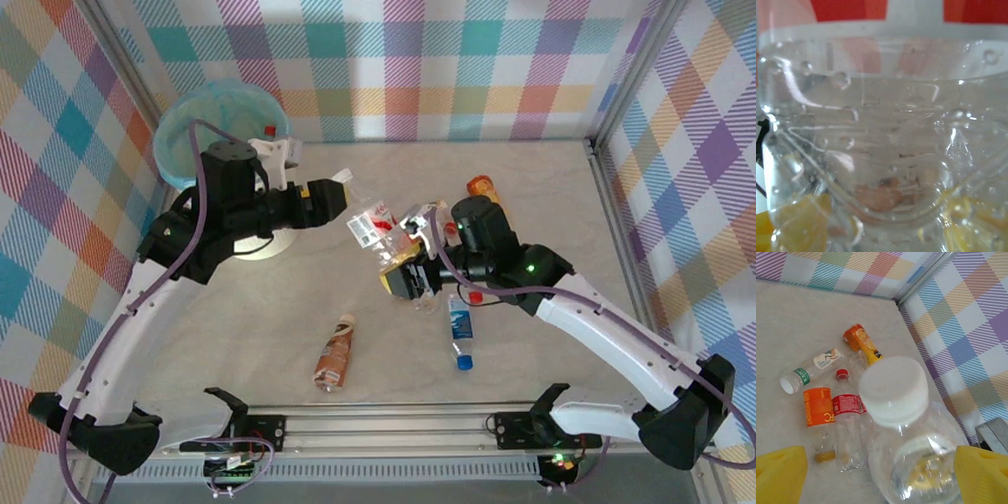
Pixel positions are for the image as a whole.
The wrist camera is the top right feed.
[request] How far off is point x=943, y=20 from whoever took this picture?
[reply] ~245 mm
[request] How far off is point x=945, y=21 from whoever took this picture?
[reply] ~245 mm
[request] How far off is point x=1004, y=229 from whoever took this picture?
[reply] ~66 mm
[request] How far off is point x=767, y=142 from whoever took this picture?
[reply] ~370 mm
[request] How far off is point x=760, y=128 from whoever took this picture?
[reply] ~388 mm
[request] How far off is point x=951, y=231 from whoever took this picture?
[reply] ~75 mm
